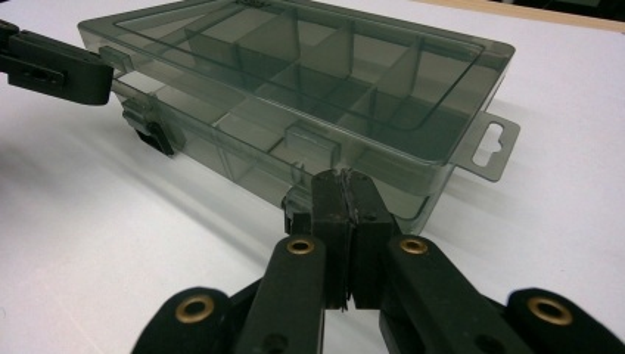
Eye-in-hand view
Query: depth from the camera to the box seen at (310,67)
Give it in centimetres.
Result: about 18.8 cm
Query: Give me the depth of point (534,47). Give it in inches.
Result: about 10.1 in
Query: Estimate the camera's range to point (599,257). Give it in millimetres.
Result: about 138 mm
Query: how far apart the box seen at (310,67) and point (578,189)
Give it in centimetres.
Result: about 15.7 cm
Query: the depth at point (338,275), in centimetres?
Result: about 7.7 cm
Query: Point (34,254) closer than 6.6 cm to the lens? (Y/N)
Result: N
